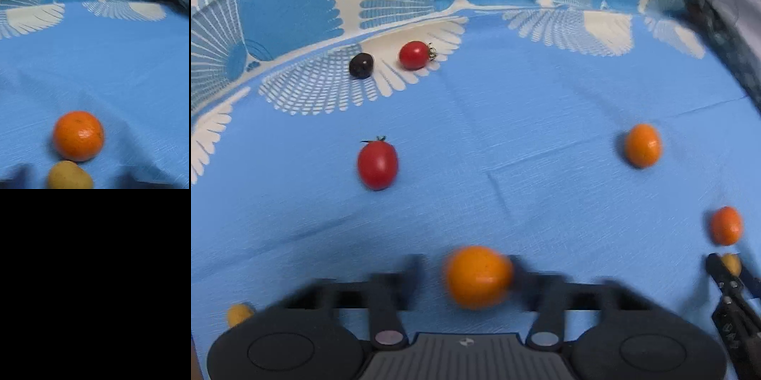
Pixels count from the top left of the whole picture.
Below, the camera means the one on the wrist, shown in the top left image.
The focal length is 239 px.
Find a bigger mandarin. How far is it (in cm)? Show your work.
Position in the image: (78, 135)
Opposite edges: (52, 136), (104, 136)
Apparent span = 104 - 52 = 52 px
Actual span: about 3.6 cm
Depth = focal length * actual span / apparent span = 239 * 3.6 / 52 = 16.5 cm
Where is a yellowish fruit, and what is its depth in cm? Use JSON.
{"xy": [70, 182], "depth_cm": 13.6}
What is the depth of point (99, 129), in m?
0.166
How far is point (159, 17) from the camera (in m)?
0.508
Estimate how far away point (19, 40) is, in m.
0.342
